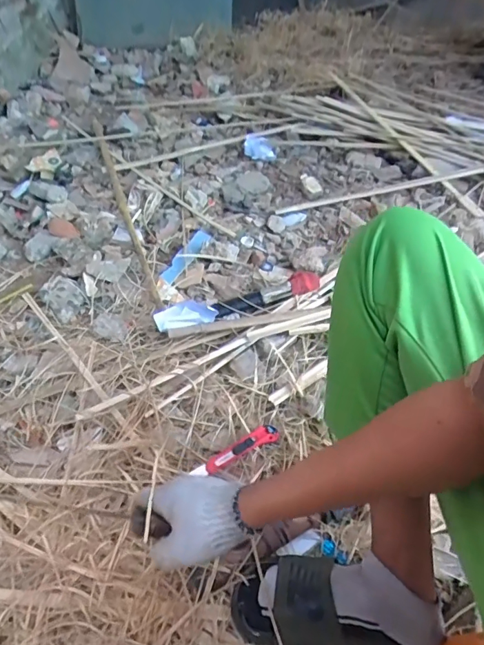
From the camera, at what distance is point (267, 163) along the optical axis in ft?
4.522

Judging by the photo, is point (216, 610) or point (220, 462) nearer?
point (216, 610)

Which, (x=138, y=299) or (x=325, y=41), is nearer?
(x=138, y=299)

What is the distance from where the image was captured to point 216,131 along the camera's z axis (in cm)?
150.1

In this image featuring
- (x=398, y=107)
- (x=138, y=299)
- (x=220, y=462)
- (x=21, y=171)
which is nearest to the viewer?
(x=220, y=462)

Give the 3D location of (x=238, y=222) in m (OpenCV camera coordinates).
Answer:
(-0.010, -0.265, 1.201)

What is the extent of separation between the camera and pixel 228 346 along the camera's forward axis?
35.13 inches

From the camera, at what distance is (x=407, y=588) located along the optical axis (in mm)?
550

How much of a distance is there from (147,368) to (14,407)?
25.1cm

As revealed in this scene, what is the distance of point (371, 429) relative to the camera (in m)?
0.413

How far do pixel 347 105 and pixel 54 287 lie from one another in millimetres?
1083

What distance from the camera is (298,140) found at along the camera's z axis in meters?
1.417

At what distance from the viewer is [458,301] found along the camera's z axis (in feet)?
1.534

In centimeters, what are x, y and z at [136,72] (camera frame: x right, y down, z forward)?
(-44.6, -106.0, 192.5)

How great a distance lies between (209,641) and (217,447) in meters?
0.281

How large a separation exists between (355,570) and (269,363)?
0.410 meters

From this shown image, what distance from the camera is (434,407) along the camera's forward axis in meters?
0.389

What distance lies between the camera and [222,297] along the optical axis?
104.3 cm

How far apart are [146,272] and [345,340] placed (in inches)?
26.14

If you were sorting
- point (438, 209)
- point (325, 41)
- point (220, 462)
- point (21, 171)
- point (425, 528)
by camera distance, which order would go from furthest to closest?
point (325, 41)
point (21, 171)
point (438, 209)
point (220, 462)
point (425, 528)

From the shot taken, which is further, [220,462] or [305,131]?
[305,131]

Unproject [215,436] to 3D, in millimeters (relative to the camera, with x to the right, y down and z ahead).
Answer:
(-48, 204, 812)

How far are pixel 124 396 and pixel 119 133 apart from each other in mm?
1008
